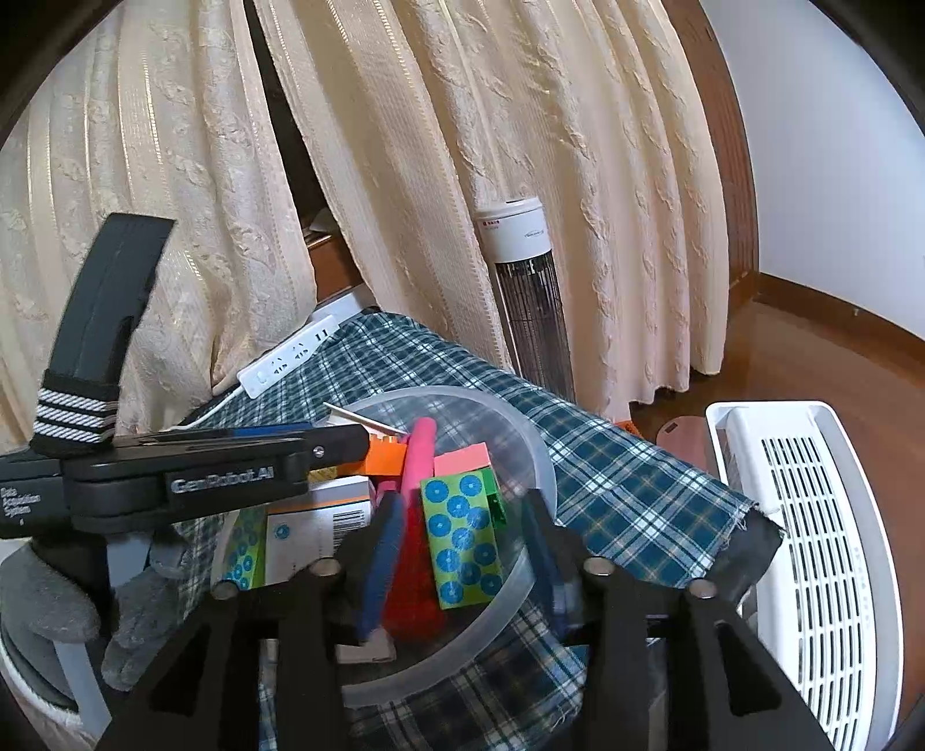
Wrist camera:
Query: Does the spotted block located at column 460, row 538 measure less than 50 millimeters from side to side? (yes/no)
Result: Yes
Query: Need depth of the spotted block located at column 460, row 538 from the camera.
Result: Estimated at 14.6 centimeters.
